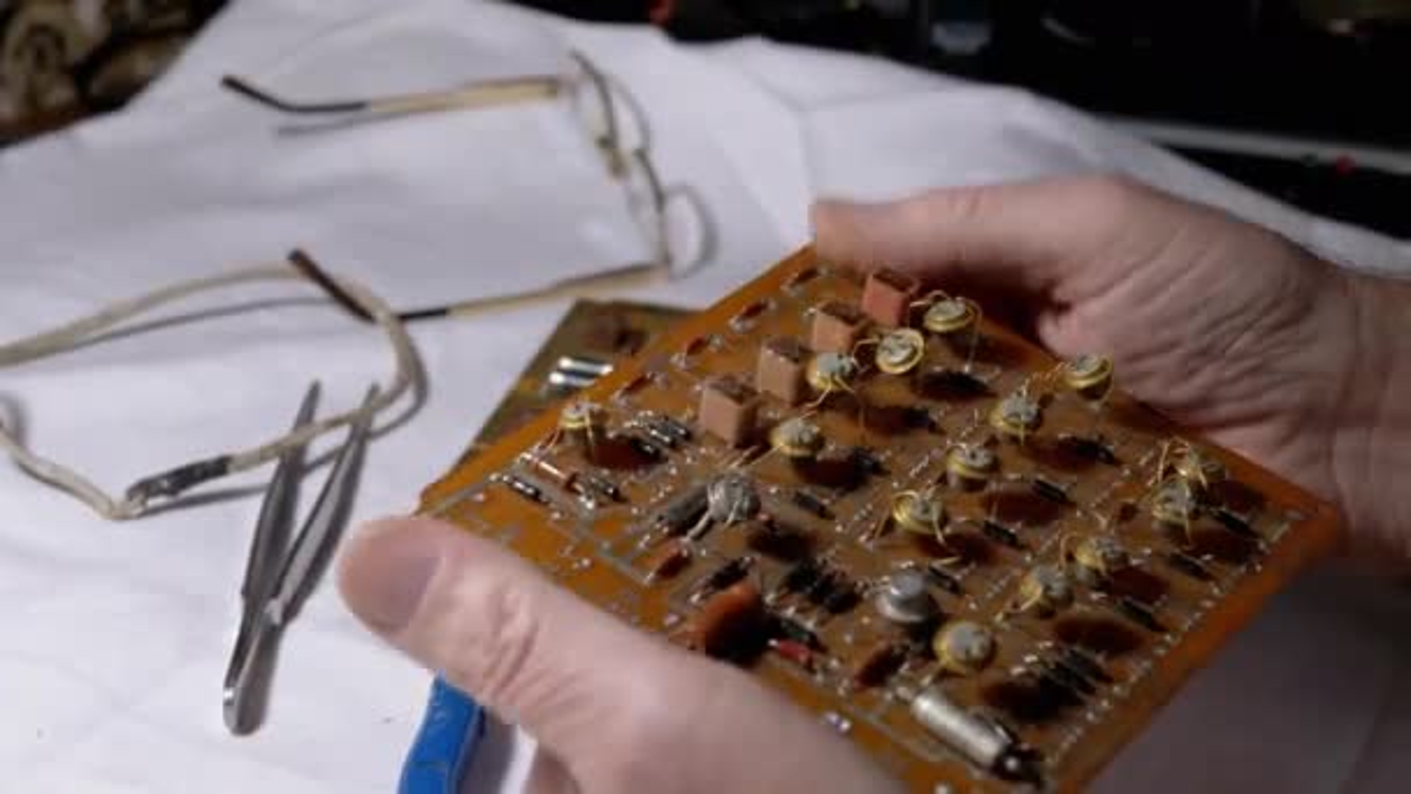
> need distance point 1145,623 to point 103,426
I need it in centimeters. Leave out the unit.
27.9
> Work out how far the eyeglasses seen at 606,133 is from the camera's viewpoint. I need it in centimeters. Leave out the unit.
73.3
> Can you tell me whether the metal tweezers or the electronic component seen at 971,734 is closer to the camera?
electronic component
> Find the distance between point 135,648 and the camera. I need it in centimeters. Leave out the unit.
56.4
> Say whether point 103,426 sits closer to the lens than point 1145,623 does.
No
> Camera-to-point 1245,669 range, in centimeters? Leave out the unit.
57.5
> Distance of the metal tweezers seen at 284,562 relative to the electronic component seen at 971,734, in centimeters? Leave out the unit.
19.3
